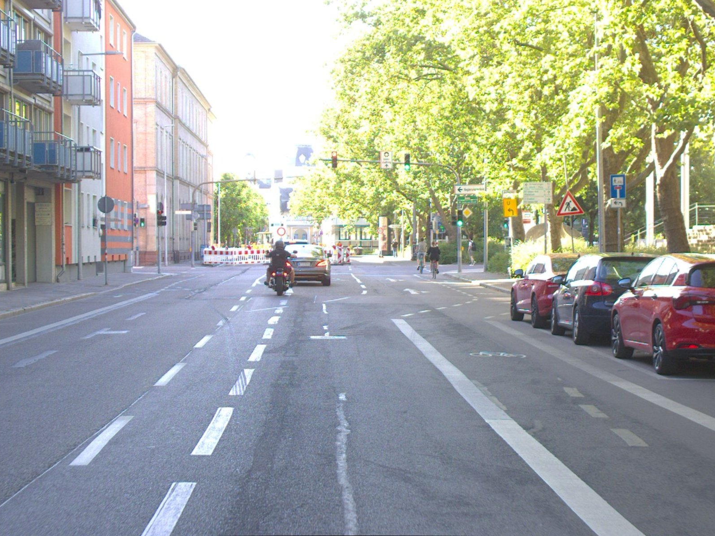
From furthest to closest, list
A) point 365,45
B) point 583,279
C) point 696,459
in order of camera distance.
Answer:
point 365,45
point 583,279
point 696,459

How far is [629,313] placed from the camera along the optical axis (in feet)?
71.7

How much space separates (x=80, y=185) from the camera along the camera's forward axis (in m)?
56.2

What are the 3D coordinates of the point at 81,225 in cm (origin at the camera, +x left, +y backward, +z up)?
(996, -5510, 153)

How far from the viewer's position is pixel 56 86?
156 ft

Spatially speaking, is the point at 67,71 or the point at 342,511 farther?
the point at 67,71

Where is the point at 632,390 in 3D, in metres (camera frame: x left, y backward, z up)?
(-3.05, -17.02, -1.35)

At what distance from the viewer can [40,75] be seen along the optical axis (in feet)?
153

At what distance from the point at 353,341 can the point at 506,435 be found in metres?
11.6

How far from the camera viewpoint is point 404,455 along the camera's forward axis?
37.2 feet

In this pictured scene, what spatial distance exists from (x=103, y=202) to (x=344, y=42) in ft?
38.6

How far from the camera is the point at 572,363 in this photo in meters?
20.6

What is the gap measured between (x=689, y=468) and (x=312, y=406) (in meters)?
4.82

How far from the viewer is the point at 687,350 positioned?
722 inches

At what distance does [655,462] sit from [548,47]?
37.4m

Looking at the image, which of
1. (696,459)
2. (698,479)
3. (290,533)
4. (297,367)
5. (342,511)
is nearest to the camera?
(290,533)

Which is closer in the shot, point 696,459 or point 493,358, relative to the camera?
point 696,459

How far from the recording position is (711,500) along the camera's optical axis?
31.4 ft

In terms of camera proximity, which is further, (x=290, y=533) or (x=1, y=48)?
(x=1, y=48)

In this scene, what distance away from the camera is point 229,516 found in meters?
8.65

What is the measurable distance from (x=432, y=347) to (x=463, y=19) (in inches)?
1102

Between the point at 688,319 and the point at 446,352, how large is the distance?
447 cm

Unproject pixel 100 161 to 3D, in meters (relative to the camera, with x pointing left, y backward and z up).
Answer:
(9.32, -55.30, 3.84)
